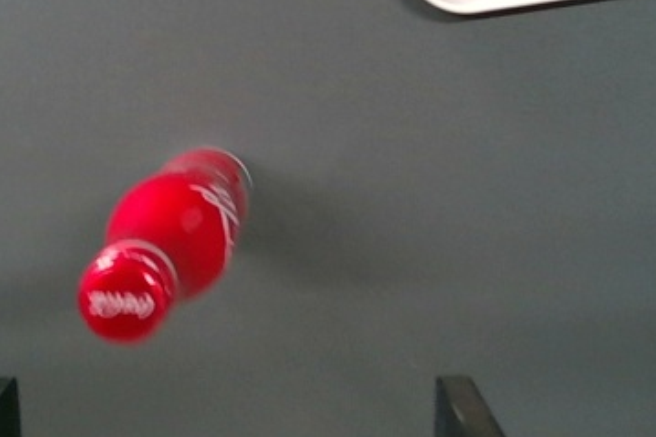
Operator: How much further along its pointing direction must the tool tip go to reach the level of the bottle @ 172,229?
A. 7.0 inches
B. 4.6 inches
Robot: B
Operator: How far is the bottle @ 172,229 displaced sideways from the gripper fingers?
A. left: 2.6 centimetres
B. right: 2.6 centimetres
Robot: A
